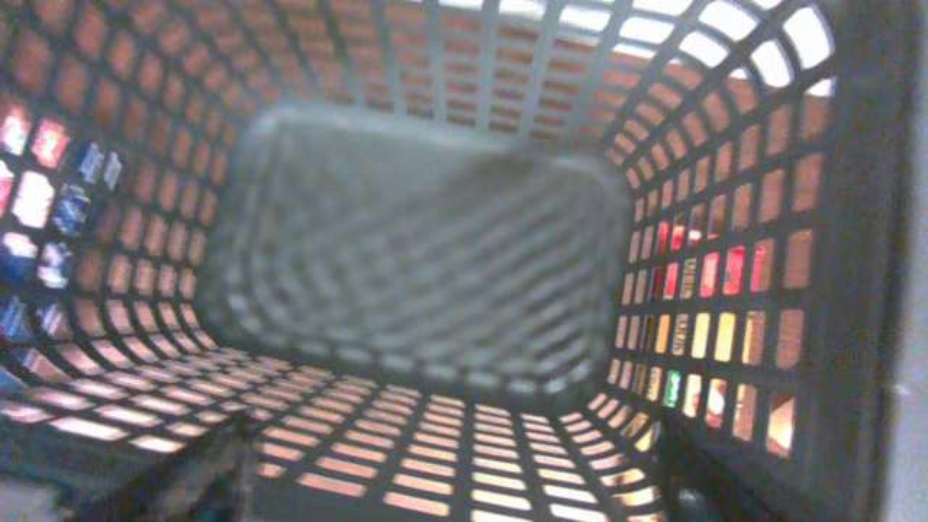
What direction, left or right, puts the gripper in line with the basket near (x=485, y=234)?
The answer is right.
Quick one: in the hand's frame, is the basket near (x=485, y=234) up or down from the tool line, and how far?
Go 8.2 cm down.
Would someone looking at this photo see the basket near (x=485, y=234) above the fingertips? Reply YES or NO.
YES.
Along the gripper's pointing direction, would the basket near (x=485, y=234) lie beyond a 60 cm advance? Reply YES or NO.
NO
